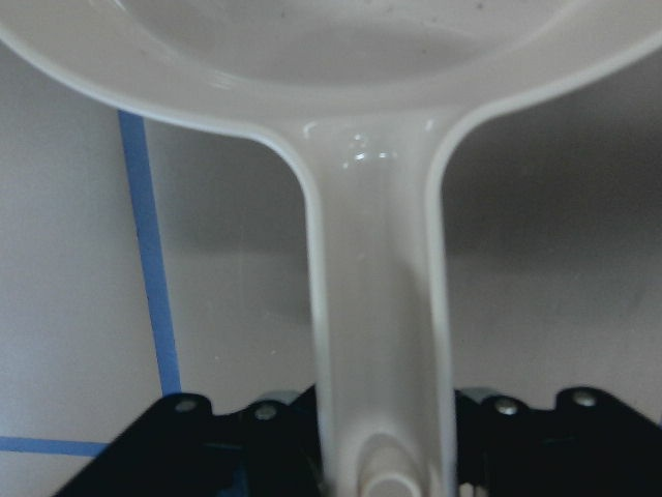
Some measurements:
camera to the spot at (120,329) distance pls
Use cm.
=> 22.2 centimetres
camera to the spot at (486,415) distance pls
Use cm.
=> 10.6 centimetres
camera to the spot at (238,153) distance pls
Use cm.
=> 19.1 centimetres
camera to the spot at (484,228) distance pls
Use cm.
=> 19.6 centimetres
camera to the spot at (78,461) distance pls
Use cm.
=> 25.1 centimetres
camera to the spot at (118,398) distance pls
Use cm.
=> 23.5 centimetres
